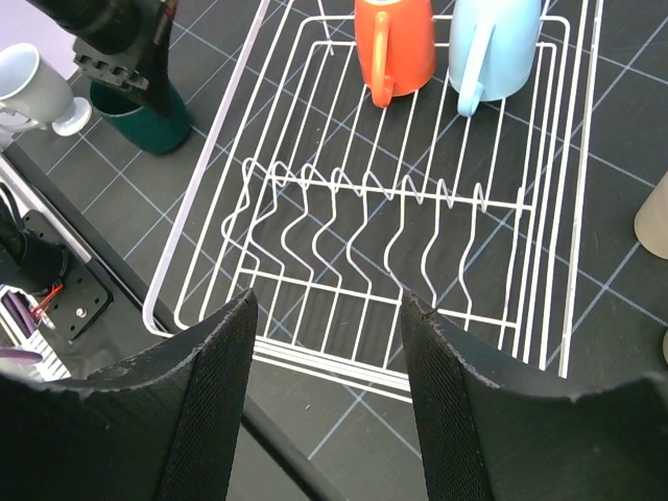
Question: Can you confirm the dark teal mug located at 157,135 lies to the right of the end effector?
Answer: Nope.

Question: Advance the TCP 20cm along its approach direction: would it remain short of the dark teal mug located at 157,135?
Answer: Yep.

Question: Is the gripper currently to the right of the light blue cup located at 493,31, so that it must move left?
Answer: Nope.

